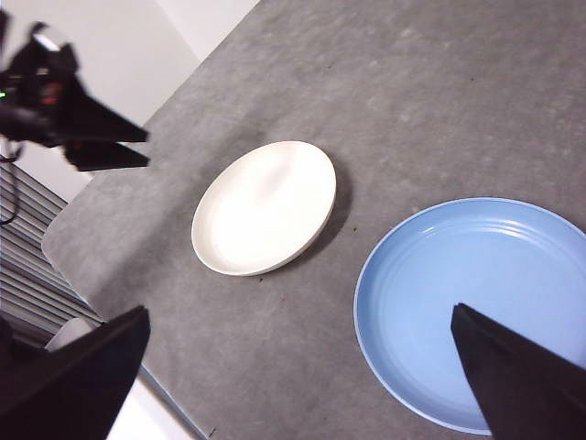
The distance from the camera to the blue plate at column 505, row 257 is 14.1 in.
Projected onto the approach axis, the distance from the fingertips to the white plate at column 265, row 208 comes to 15.4 in.
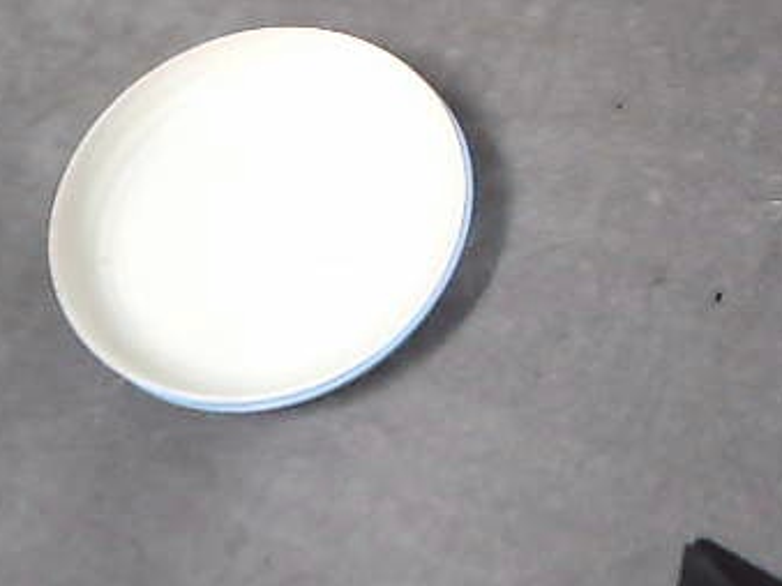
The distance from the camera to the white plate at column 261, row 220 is 19.8 in.
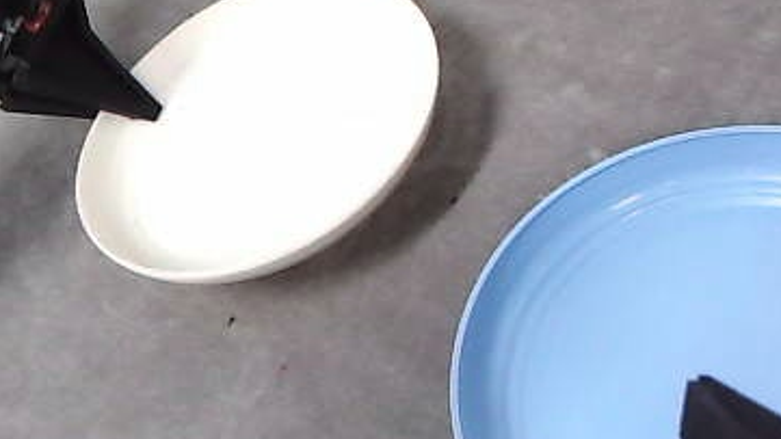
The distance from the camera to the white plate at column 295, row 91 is 20.2 in.
